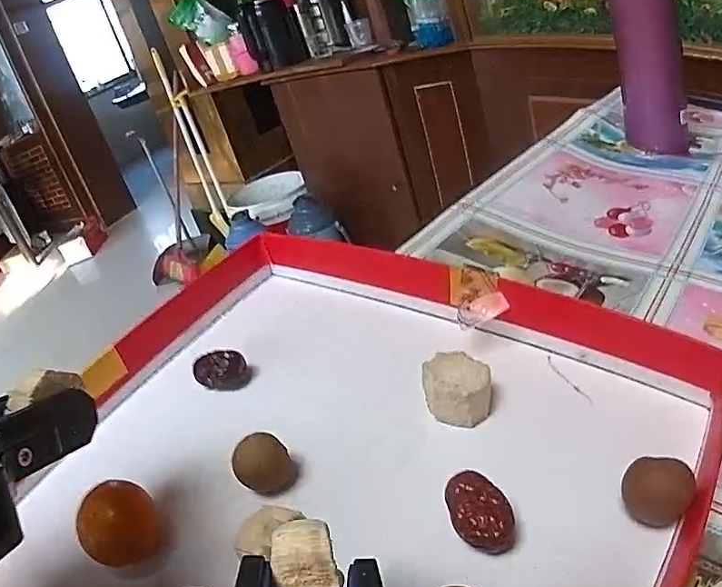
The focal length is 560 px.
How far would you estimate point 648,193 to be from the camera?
375mm

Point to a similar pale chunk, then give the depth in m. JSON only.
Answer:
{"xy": [307, 582], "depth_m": 0.100}

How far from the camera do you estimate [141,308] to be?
2169mm

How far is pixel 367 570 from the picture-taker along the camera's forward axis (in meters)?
0.104

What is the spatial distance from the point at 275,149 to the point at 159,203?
5.322 ft

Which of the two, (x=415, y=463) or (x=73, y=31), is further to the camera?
(x=73, y=31)

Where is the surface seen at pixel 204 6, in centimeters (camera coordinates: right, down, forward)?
(-48.3, -99.7, 166.9)

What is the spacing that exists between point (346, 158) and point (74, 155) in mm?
2393

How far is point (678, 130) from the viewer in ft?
1.402

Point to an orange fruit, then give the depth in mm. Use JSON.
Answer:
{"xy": [118, 521], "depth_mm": 168}

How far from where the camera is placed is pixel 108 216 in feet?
11.208

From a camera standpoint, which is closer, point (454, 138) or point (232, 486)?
point (232, 486)

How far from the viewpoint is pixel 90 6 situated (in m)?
4.366

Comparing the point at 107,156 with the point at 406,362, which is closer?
the point at 406,362

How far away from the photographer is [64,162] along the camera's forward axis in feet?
10.575

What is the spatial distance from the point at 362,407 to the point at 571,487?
0.092m

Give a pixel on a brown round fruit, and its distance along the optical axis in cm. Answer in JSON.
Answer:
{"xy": [658, 489], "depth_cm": 15.4}

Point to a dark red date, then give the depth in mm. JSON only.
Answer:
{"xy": [222, 369], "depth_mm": 248}

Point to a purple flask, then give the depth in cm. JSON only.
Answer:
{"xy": [643, 33], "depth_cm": 39.5}

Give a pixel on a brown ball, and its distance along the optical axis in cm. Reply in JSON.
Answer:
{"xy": [263, 462], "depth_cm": 18.9}

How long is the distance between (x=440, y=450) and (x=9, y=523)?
154 mm

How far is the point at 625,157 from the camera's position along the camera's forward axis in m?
0.439

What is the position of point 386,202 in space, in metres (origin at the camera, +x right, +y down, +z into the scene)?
(0.075, -0.268, 1.620)
